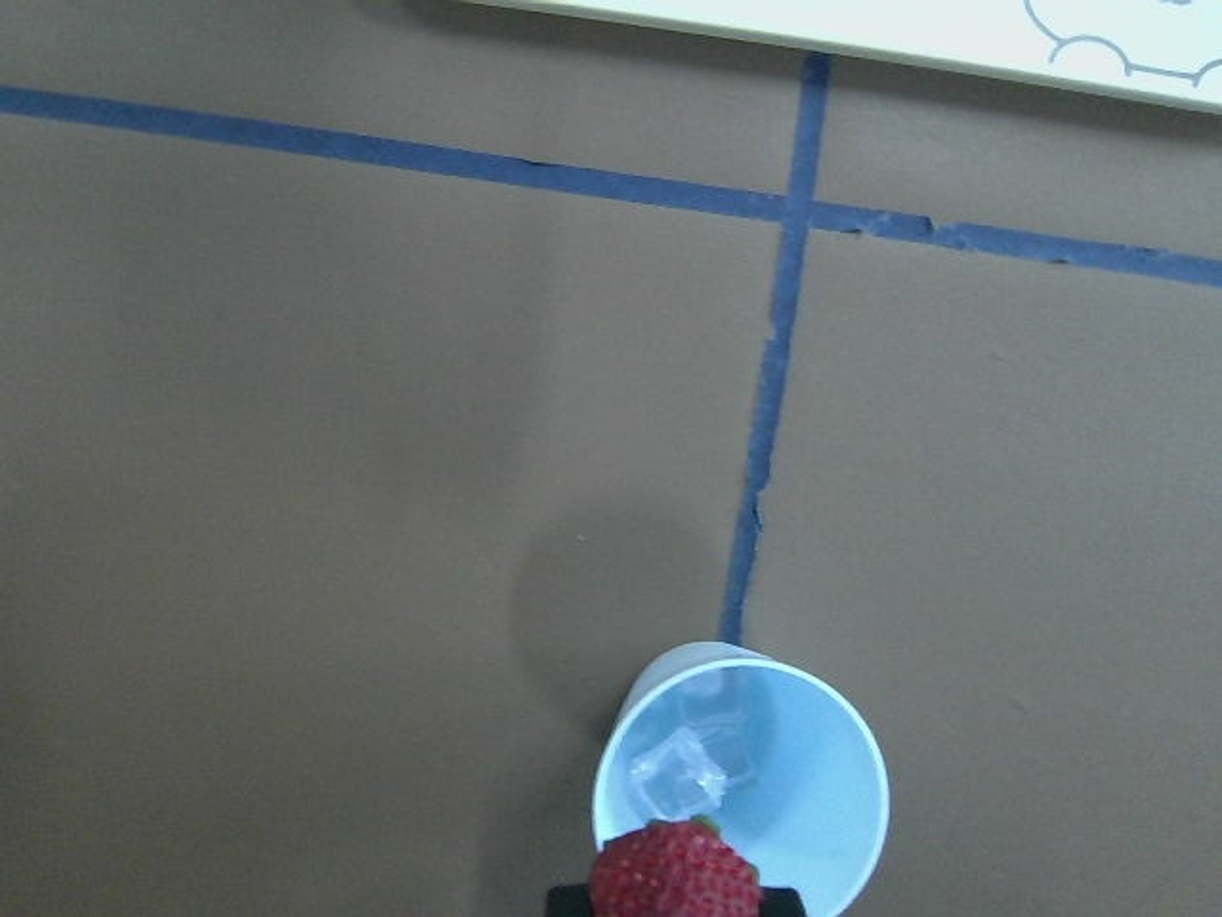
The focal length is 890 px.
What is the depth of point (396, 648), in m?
0.315
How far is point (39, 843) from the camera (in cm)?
31.1
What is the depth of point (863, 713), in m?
0.318
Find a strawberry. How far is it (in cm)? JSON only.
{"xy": [673, 875], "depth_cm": 14.3}
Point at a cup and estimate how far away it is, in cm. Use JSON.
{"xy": [812, 793], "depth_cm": 27.0}
